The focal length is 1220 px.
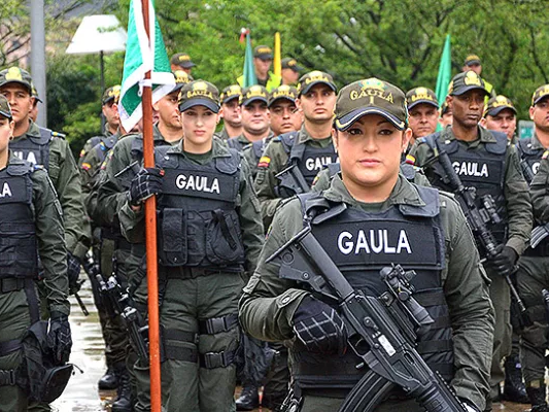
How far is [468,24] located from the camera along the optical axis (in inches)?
776

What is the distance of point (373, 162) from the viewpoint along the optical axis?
14.2ft

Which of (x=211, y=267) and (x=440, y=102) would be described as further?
(x=440, y=102)

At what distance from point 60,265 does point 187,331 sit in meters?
0.87

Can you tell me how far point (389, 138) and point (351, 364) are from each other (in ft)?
2.66

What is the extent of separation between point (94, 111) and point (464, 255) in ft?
72.3

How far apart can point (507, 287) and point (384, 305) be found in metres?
4.69

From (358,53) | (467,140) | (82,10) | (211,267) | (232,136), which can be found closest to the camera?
(211,267)

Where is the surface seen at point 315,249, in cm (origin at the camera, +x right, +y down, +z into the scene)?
(14, 15, 421)

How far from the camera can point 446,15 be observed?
20.3 meters

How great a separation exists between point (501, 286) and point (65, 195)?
313 cm

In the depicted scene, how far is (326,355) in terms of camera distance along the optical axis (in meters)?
4.29

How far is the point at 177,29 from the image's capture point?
23263 millimetres

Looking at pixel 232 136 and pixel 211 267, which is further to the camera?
pixel 232 136

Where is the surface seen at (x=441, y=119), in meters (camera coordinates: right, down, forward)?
(1.71, -0.88, 12.57)

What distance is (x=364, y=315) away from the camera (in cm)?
415

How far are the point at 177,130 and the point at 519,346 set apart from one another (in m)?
3.62

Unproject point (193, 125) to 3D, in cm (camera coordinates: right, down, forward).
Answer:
(-51, -50, 757)

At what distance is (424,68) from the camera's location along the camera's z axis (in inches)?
831

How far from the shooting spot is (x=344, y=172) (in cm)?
441

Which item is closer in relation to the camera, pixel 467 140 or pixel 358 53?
pixel 467 140

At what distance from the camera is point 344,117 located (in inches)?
171

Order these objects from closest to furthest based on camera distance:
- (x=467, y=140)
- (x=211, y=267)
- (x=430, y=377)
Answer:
1. (x=430, y=377)
2. (x=211, y=267)
3. (x=467, y=140)
